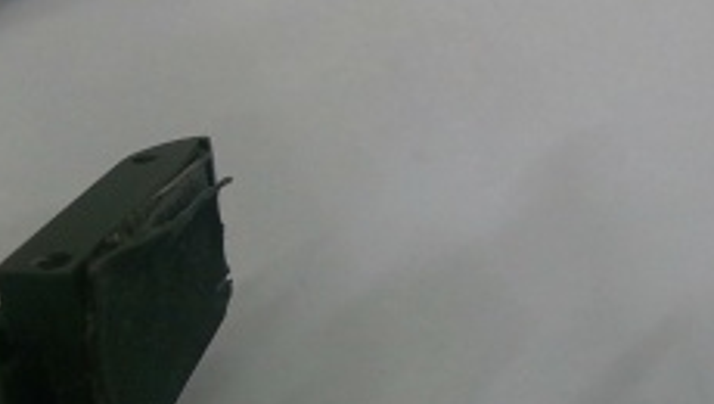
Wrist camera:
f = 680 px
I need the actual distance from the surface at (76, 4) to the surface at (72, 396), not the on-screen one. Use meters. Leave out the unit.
0.106
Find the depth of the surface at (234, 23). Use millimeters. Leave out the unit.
152
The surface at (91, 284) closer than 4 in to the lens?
Yes.
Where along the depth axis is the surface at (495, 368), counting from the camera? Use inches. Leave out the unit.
4.8
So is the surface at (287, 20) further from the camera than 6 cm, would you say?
Yes.
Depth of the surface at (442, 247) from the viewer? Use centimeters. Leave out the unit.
13.1
